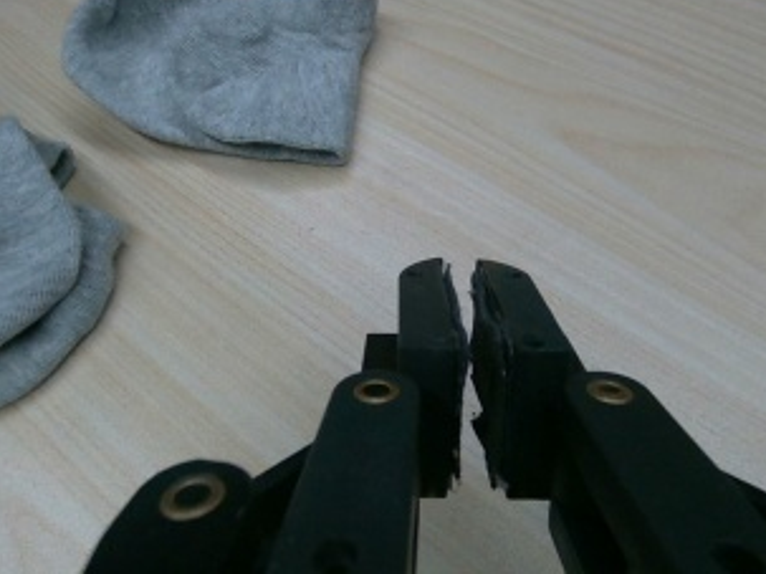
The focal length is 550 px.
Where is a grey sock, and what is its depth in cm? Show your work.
Location: (223, 69)
Edge pixels: (66, 69), (357, 69)
Apparent size = 357 − 66 = 291 px
True size ≈ 9.0 cm
Depth = focal length × true size ÷ apparent size = 550 × 9.0 ÷ 291 = 17.0 cm
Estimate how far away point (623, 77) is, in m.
0.192
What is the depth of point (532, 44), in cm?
20.2
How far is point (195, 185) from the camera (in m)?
0.169
